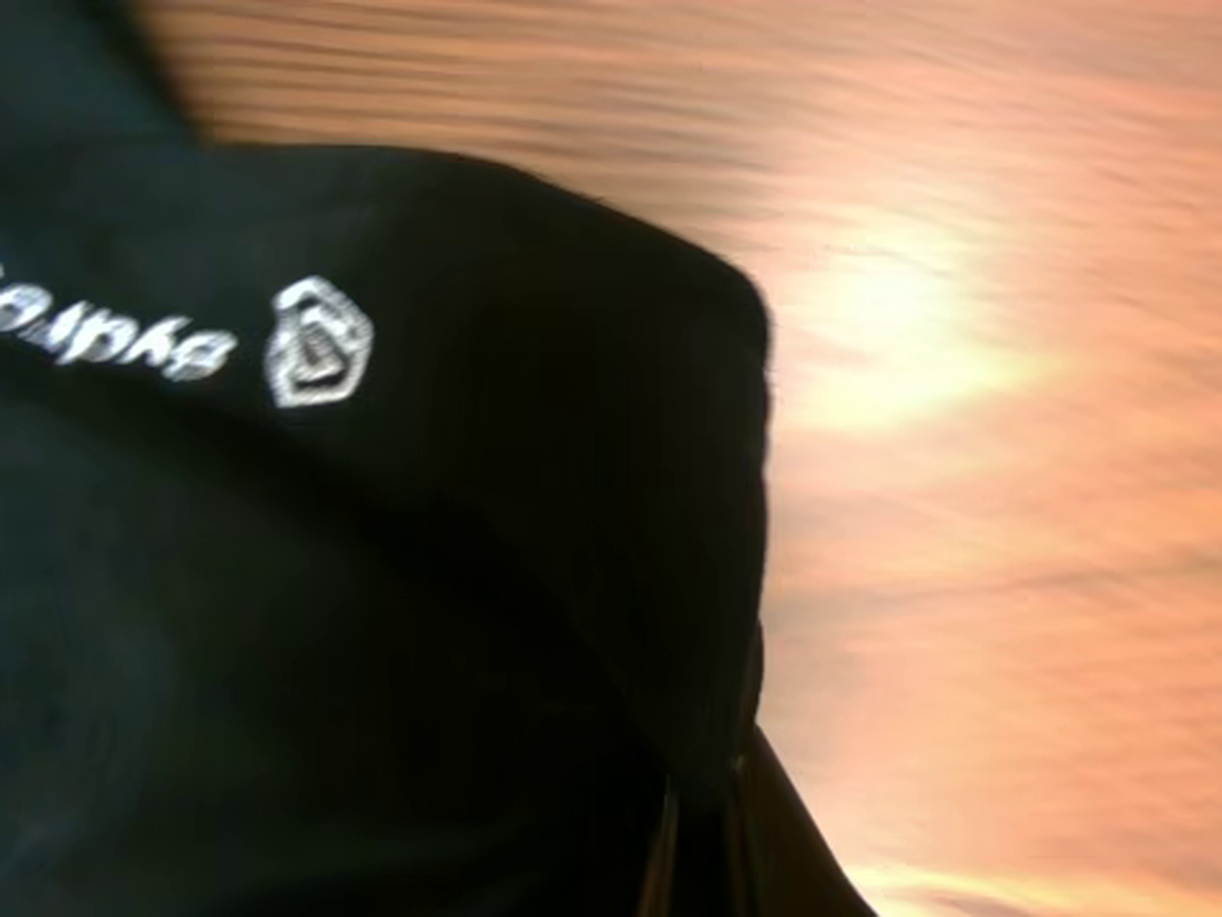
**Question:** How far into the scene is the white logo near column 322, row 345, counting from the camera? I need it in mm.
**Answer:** 175

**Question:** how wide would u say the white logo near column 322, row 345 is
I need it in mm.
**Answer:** 22

